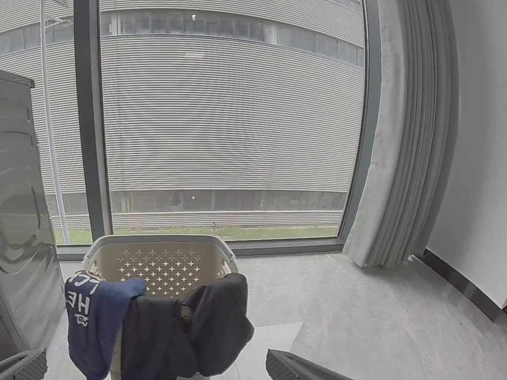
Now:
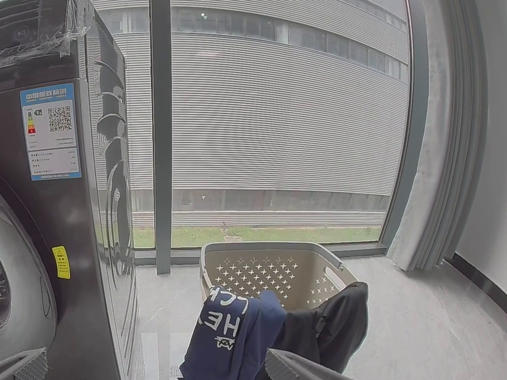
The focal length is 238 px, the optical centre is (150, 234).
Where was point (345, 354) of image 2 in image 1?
[223, 344]
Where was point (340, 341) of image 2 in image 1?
[210, 331]
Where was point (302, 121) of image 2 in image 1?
[236, 117]
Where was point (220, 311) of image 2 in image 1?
[74, 291]
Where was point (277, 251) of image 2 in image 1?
[176, 243]
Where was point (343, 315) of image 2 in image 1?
[204, 304]
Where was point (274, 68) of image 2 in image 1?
[204, 67]
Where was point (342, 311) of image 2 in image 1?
[203, 301]
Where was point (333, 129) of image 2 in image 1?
[272, 123]
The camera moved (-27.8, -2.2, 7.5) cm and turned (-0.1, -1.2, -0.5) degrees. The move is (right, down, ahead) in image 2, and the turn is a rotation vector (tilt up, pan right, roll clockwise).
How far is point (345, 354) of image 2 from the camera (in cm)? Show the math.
In image 1: (223, 344)
Lens distortion: too large to triangulate
Estimated depth ~ 40.8 cm
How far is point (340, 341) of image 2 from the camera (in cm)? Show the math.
In image 1: (210, 331)
Lens distortion: too large to triangulate
Estimated depth ~ 40.4 cm
